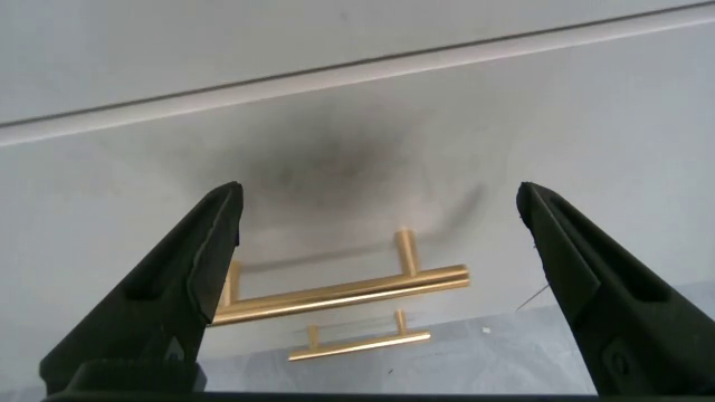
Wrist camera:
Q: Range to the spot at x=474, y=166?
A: 18.2 centimeters
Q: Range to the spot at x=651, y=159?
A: 20.6 centimeters
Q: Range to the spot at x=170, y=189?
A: 15.4 centimeters
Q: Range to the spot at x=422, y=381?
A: 58.9 centimeters
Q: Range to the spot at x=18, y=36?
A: 9.1 centimeters
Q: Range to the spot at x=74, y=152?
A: 12.7 centimeters
